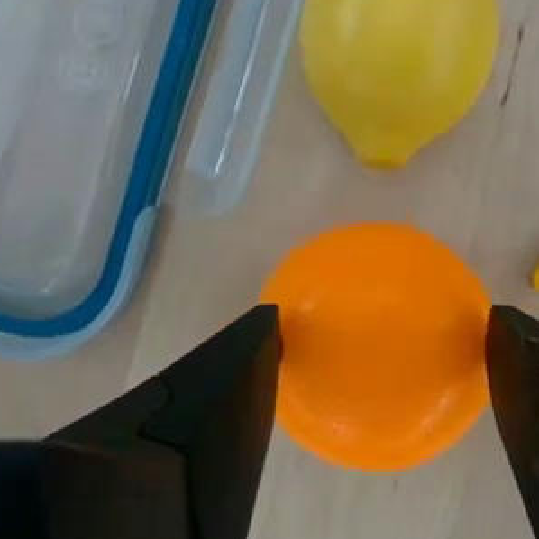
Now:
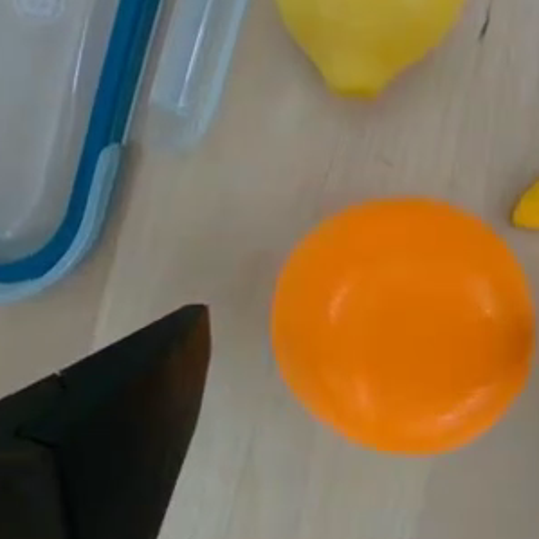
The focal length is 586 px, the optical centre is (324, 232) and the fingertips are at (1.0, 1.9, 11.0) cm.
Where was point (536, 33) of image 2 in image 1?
out of view
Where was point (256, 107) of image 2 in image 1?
[287, 173]
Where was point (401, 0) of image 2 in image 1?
[425, 79]
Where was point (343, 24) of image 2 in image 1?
[371, 100]
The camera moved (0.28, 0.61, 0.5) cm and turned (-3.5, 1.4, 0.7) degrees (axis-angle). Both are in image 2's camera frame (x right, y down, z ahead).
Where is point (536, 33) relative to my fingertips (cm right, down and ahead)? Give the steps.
In image 1: out of view, so can't triangulate
Estimated depth: about 14.0 cm
Right of the camera = (x - centre x) * depth / focal length = (536 - 324) * 14.0 / 586 = 5.1 cm
Down from the camera = (y - centre y) * depth / focal length = (33 - 232) * 14.0 / 586 = -4.8 cm
Offset = (right, down, depth) - fingertips = (5.1, -4.8, 14.0) - (1.0, 1.9, 11.0) = (4.1, -6.7, 3.0) cm
Between the fingers? no
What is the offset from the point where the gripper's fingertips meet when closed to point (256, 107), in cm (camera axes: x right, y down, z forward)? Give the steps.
In image 1: (287, 173)
Lens distortion: small
Without the rotation = (287, 173) rotated by (3.5, -1.4, -0.7) degrees = (271, 137)
Shift in y = 137 - 107 = 30 px
Pixels from centre = 137 - 232 = -95 px
Depth = (focal length * move down - pixels from centre * move ahead) / shift = (586 * 0.61 - (-95) * 0.5) / 30 = (357.46 - (-47.5)) / 30 = 404.96 / 30 = 13.5 cm
Right of the camera = (x - centre x) * depth / focal length = (256 - 324) * 13.5 / 586 = -1.6 cm
Down from the camera = (y - centre y) * depth / focal length = (107 - 232) * 13.5 / 586 = -2.9 cm
Offset = (right, down, depth) - fingertips = (-1.6, -2.9, 13.5) - (1.0, 1.9, 11.0) = (-2.6, -4.8, 2.5) cm
Between the fingers? no
